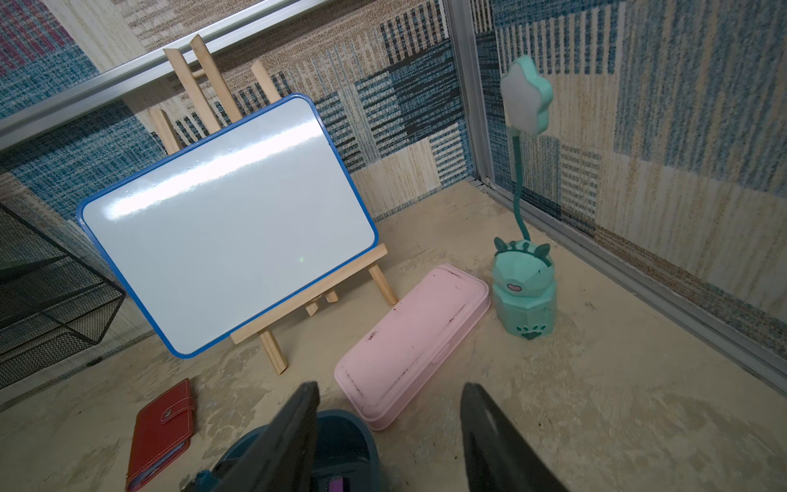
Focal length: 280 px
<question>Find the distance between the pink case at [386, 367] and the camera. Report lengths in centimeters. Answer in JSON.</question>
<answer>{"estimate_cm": 30.6}</answer>
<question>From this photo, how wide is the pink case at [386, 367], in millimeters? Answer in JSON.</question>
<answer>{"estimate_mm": 88}</answer>
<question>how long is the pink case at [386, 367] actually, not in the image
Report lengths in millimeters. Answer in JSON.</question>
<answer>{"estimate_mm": 199}</answer>
